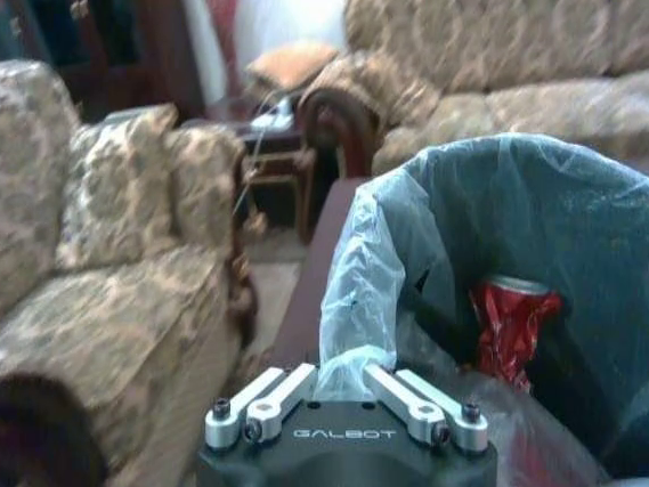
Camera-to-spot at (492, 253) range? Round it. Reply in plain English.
The spot at (492, 253) sits about 1 foot away.

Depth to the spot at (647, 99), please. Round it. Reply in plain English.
Roughly 5 feet.

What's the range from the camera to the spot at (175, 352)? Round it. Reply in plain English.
Roughly 3 feet.

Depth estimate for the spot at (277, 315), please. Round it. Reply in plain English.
Around 6 feet.

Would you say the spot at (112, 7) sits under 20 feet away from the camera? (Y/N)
Y

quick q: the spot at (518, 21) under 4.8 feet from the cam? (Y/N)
N

